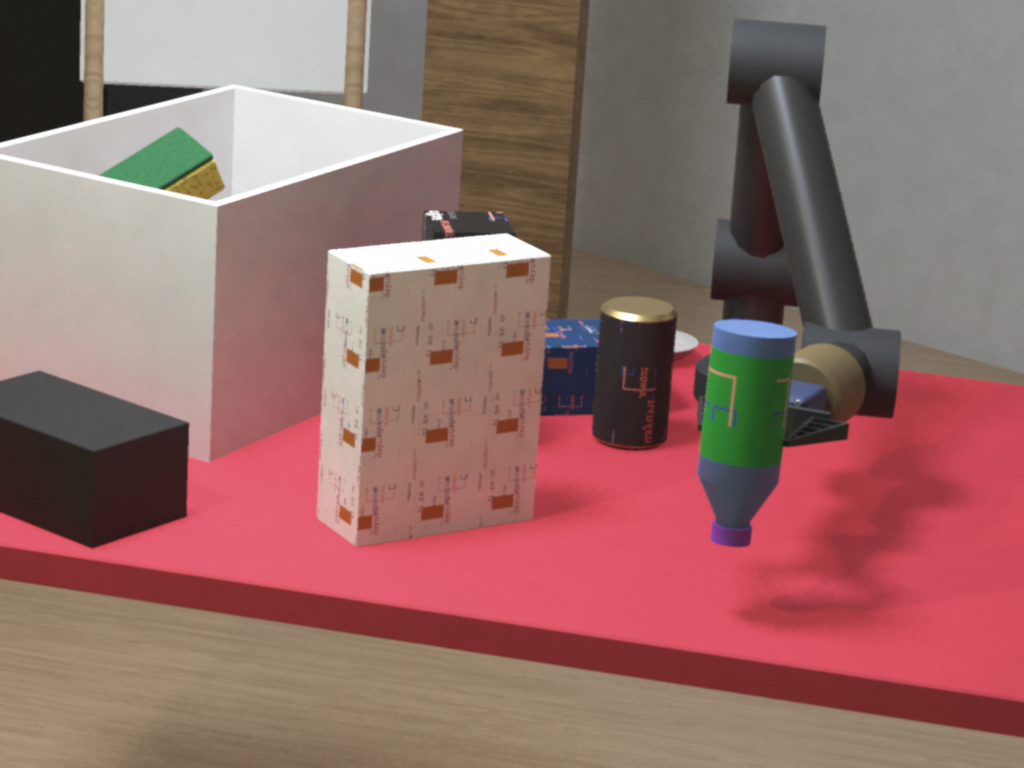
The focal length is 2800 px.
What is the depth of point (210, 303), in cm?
228.8
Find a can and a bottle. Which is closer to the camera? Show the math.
Can: at (634, 373), depth ~ 239.7 cm
Bottle: at (744, 422), depth ~ 201.7 cm
Comparison: 201.7 < 239.7
Closer: bottle
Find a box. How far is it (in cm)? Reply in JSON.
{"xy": [88, 461], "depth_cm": 211.1}
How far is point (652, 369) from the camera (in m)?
2.399
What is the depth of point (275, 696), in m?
3.474
